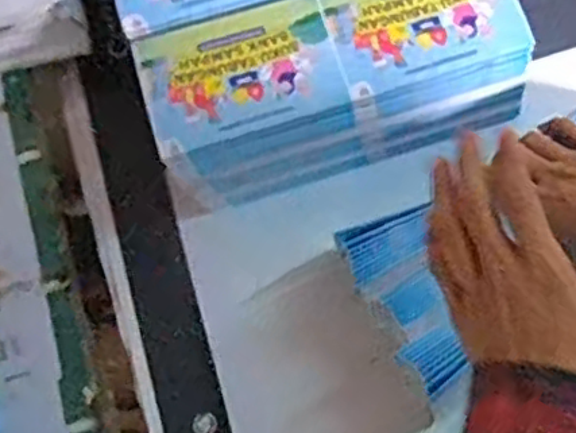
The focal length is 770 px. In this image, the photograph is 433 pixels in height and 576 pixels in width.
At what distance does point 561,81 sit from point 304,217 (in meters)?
0.286

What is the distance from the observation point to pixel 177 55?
65.0 centimetres

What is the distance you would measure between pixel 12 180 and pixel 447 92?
1.310 ft

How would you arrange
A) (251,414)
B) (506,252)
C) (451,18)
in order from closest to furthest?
(506,252) → (451,18) → (251,414)

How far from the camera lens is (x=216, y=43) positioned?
2.110ft

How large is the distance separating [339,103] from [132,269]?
0.264 meters

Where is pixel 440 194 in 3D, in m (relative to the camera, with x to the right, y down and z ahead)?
(0.087, -0.012, 0.432)

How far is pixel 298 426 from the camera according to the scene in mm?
688

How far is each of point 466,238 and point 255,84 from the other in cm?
27.4

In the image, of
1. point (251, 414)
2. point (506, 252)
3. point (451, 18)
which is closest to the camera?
point (506, 252)

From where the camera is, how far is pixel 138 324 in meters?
0.725

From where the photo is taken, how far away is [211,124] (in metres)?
0.618

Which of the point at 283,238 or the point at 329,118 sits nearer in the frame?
the point at 329,118

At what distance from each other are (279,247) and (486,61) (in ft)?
0.830

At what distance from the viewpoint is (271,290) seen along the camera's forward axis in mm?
714

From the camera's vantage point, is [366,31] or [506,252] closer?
[506,252]

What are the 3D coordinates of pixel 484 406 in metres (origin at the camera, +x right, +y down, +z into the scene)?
(0.104, 0.101, 0.393)

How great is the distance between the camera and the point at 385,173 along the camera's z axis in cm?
72.6

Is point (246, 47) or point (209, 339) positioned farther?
point (209, 339)

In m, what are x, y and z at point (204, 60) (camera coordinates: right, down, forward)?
(-0.065, -0.125, 0.638)

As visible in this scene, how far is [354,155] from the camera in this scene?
0.692 metres

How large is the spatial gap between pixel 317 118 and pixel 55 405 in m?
0.326

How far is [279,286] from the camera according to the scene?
2.347 ft
